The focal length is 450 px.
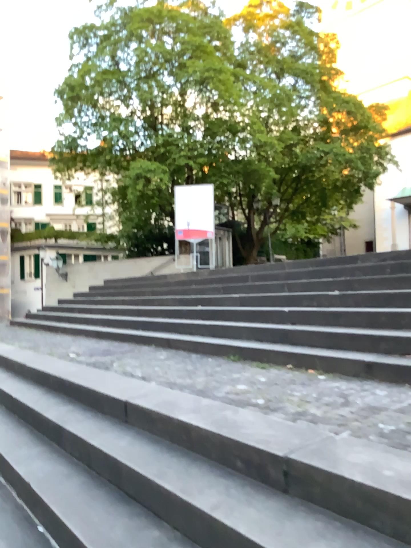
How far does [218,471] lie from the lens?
2.03 m

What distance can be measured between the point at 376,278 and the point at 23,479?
3438 millimetres

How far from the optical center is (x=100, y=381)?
10.7 feet

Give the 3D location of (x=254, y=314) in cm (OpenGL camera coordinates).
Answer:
(55, -51, -495)

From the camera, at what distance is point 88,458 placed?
2492 millimetres

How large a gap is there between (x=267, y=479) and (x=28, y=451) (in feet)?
4.98

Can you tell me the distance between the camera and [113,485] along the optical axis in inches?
91.1

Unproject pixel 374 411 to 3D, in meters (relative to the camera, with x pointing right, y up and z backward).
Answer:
(0.88, -0.74, -2.35)

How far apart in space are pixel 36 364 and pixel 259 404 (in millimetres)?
2516

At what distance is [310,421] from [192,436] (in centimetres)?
57

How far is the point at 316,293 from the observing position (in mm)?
4715

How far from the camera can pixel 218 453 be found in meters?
2.08

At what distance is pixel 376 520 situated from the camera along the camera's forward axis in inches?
57.2

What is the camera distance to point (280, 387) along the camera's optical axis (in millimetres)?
2939

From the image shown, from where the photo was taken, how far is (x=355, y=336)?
3.69 metres

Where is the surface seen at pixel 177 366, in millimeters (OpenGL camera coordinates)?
(-215, -783, -3611)

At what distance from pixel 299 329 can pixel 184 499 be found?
2618 mm
